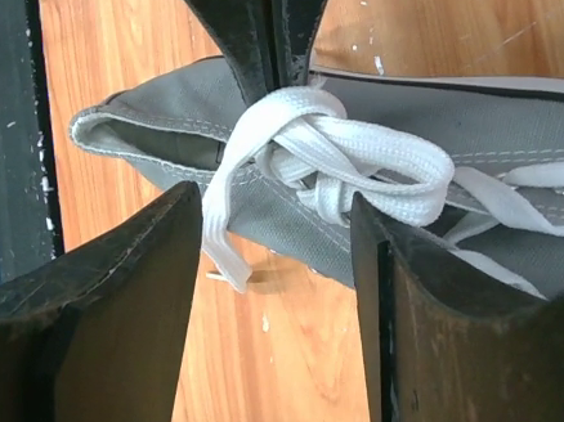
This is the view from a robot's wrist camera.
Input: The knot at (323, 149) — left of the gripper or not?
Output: no
